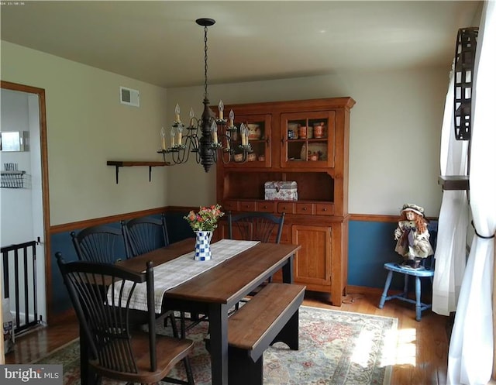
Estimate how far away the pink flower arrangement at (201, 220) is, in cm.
271.7
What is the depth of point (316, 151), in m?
4.14
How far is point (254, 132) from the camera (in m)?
4.35
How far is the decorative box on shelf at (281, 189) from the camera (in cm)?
437.9
